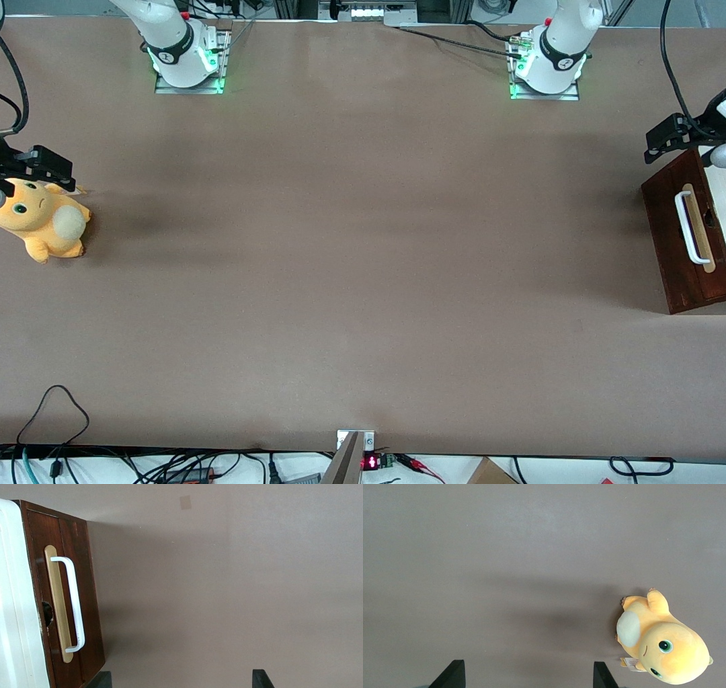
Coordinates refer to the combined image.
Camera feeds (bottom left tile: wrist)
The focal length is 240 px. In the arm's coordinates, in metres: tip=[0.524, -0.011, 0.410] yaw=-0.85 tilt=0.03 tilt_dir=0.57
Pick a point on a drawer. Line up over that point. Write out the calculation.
Drawer: pixel (70, 608)
Where the gripper would land: (191, 585)
Error right in the picture ≈ -0.222 m
Error up in the picture ≈ -0.022 m
Picture right, in the arm's axes = (cos(yaw), sin(yaw)) = (cos(-0.85), sin(-0.85)) = (0.660, -0.751)
Picture up, in the arm's axes = (-sin(yaw), cos(yaw)) = (0.751, 0.660)
Move = error right × picture right + error up × picture up = -0.222 × (0.660, -0.751) + (-0.022) × (0.751, 0.660) = (-0.163, 0.152) m
Target = tip + move = (0.524, -0.011) + (-0.163, 0.152) = (0.361, 0.141) m
Length of the move = √((-0.163)² + 0.152²) = 0.223 m
Already lined up (within 0.02 m)? 0.223 ≥ 0.02, so no
